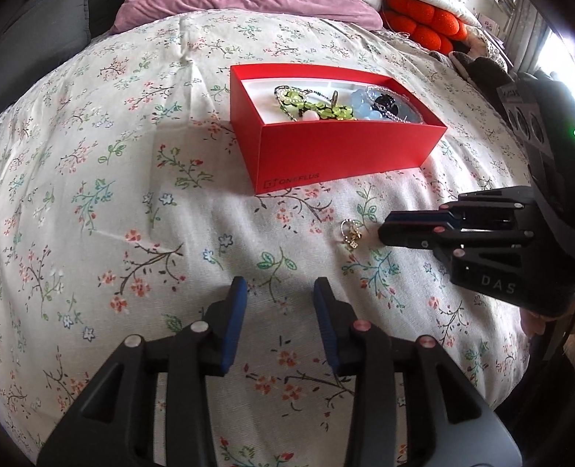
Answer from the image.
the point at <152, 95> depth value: 17.9 centimeters
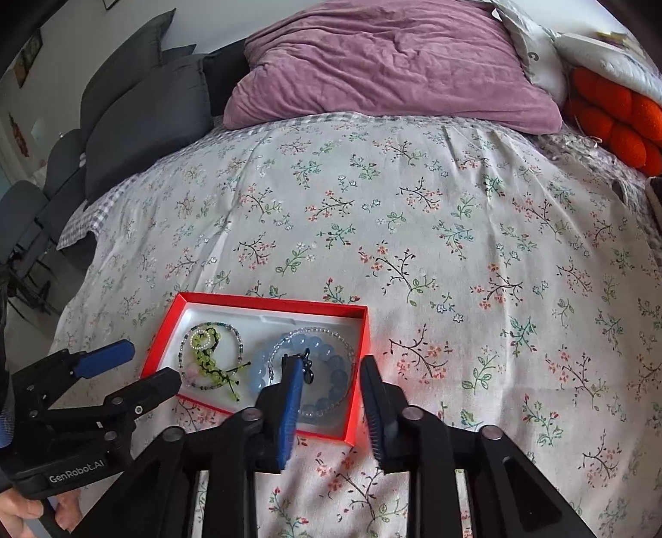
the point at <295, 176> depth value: 36.0 centimeters
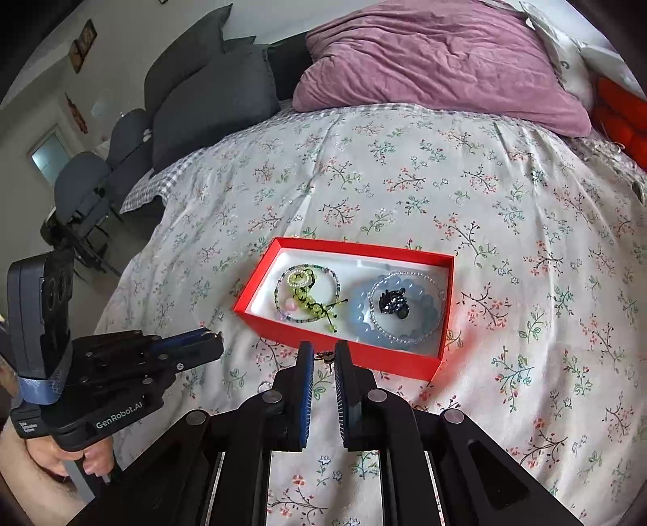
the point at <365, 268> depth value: 22.6 centimeters
